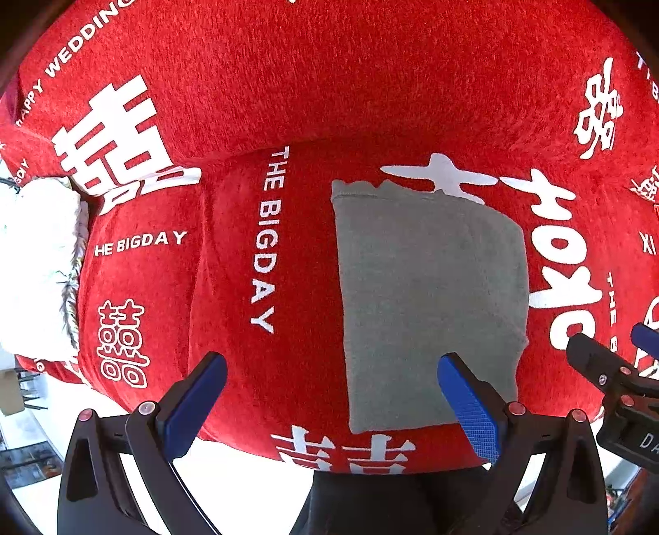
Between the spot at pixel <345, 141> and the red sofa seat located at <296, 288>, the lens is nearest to the red sofa seat located at <296, 288>.
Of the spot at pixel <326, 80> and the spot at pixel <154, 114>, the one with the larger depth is the spot at pixel <154, 114>.
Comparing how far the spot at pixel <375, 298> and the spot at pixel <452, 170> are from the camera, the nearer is the spot at pixel <375, 298>.
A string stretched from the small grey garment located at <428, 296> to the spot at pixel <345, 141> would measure 0.29 metres.
